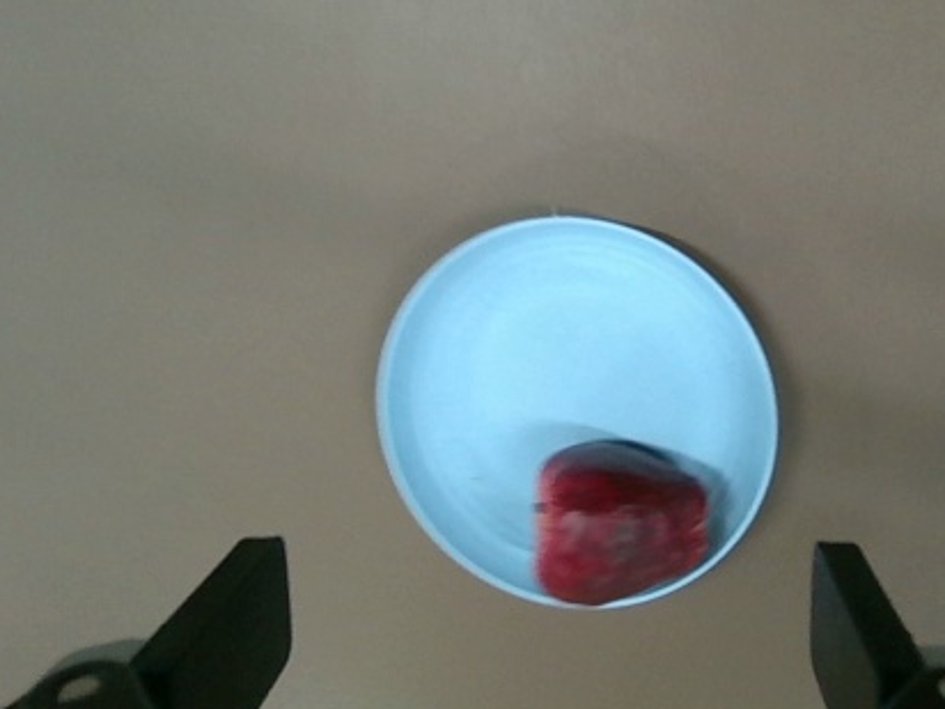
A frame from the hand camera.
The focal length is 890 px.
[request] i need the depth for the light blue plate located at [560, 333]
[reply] 44.2 cm
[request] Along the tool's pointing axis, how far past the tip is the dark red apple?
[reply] 23.3 cm
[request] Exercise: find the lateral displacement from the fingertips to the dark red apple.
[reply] right by 1.8 cm
